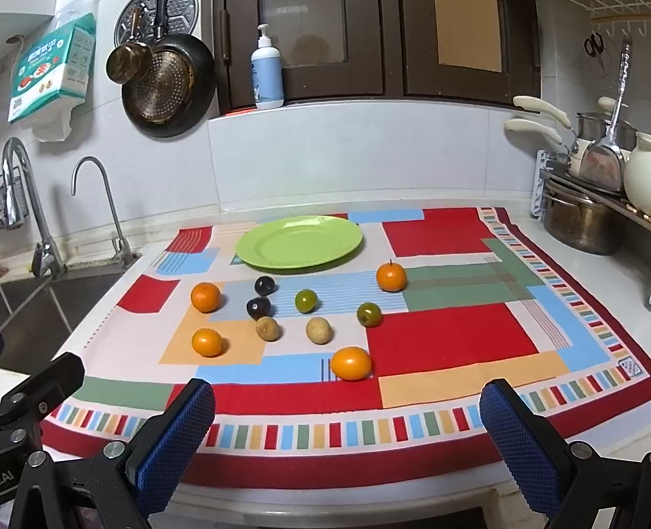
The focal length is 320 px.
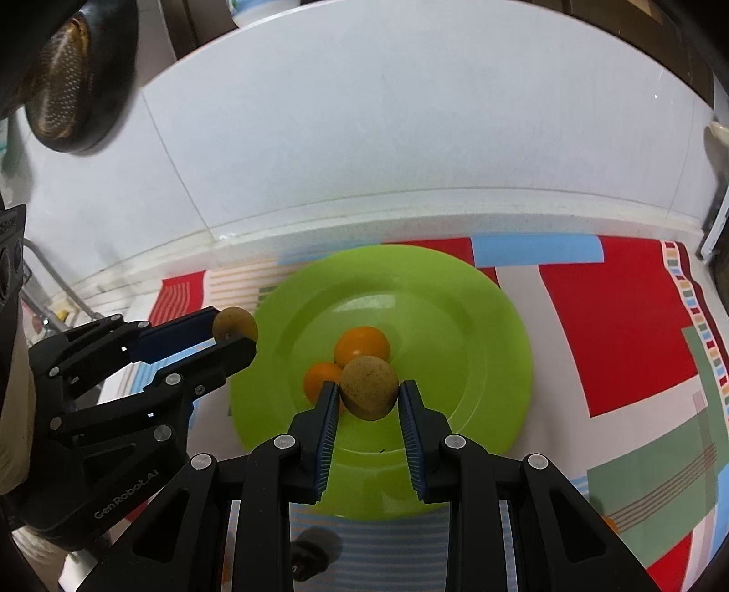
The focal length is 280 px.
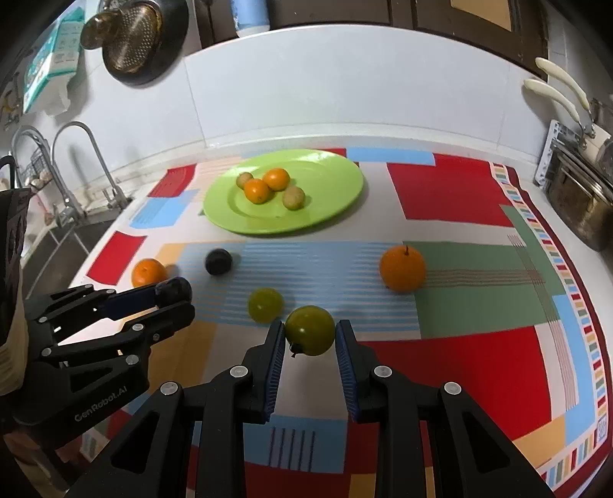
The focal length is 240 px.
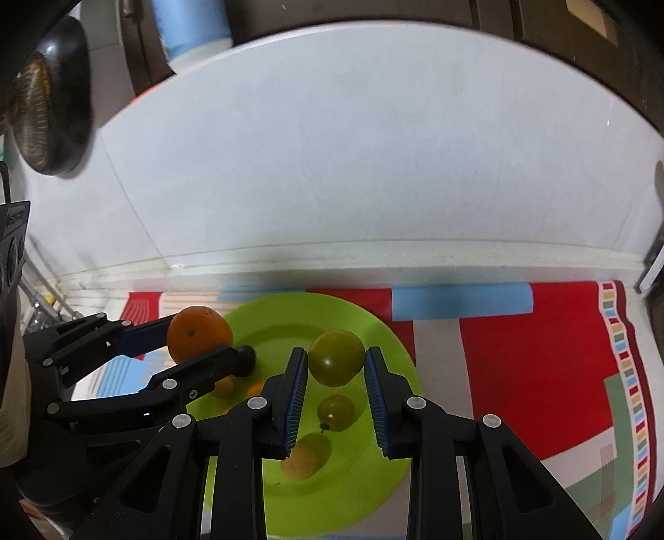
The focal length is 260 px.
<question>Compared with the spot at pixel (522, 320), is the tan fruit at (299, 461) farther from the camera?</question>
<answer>No.</answer>
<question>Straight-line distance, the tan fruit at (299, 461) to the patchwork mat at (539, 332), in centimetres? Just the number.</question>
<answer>24.7</answer>
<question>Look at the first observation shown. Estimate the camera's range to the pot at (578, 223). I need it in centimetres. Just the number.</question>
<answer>47.6</answer>
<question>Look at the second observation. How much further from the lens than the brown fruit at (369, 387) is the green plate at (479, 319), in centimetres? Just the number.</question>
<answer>8.6</answer>
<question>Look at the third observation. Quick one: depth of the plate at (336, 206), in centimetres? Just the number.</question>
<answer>25.4</answer>
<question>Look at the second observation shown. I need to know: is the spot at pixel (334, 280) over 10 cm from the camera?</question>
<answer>Yes.</answer>
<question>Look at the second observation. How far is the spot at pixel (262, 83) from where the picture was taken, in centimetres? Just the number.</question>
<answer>15.3</answer>
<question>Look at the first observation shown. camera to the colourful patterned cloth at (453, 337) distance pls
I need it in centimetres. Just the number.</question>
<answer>32.7</answer>
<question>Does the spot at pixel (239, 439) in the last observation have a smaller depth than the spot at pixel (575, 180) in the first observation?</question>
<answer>Yes.</answer>
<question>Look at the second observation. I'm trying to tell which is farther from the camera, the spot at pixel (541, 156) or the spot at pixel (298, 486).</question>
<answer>spot at pixel (541, 156)</answer>
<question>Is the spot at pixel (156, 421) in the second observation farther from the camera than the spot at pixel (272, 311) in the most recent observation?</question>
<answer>No.</answer>
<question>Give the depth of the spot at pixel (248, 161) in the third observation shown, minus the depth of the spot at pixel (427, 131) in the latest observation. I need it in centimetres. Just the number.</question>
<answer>21.5</answer>
